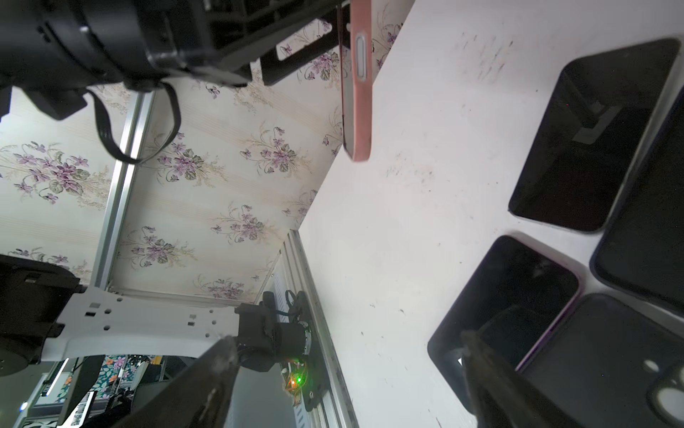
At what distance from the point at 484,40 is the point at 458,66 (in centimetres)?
3.9

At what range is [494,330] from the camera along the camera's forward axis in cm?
21.9

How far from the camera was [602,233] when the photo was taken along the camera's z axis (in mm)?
180

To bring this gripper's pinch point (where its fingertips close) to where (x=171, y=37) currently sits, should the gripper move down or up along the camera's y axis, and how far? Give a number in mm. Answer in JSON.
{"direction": "up", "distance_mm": 120}

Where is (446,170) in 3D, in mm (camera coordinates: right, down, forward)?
(136, -52, 319)

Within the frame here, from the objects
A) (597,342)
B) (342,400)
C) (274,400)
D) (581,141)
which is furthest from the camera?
(274,400)

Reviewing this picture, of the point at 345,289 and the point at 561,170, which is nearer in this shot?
the point at 561,170

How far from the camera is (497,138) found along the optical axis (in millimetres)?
274

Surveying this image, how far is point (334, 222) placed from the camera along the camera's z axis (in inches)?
20.40

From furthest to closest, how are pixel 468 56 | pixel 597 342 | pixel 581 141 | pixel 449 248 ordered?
pixel 468 56, pixel 449 248, pixel 581 141, pixel 597 342

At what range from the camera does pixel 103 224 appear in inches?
20.00

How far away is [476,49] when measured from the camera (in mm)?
333

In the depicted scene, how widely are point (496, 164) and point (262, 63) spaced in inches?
9.99

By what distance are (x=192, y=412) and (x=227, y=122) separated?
572mm

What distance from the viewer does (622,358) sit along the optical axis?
0.16m

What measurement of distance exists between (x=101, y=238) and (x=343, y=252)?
1.739 feet

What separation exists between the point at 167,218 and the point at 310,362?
1.536ft

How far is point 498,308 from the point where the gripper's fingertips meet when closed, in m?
0.19

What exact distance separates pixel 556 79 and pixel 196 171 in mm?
648

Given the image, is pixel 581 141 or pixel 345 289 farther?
pixel 345 289

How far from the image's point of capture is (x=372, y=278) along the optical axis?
0.38m

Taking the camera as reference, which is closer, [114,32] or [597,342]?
[114,32]

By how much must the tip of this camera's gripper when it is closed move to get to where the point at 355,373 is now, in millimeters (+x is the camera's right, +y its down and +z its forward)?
(16, 169, 256)

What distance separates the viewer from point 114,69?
0.13 meters

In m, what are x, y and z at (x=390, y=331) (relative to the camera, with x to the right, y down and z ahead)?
(0.062, 0.148, 0.321)

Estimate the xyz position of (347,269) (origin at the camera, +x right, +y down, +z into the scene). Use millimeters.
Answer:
(6, 96, 435)

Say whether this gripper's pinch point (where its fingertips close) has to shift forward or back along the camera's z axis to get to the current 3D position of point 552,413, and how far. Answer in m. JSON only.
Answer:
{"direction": "back", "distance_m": 0.034}
